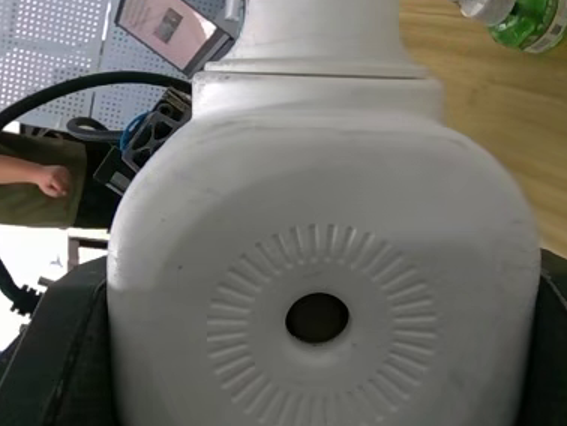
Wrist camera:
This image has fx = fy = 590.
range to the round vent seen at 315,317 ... 77 millimetres
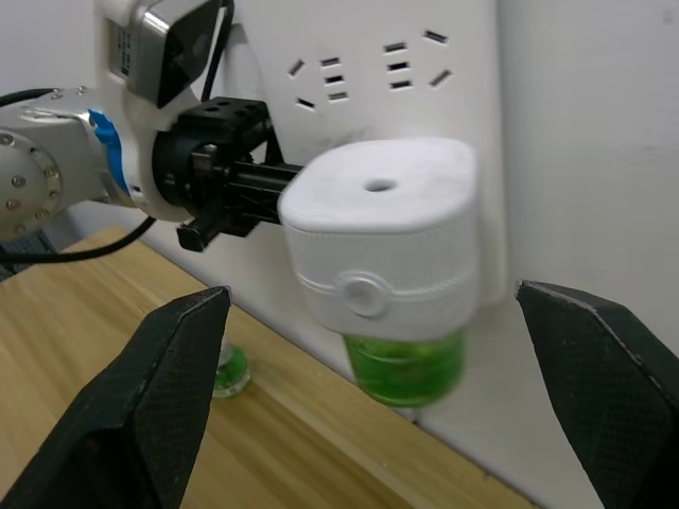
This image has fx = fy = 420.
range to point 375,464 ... 334 millimetres
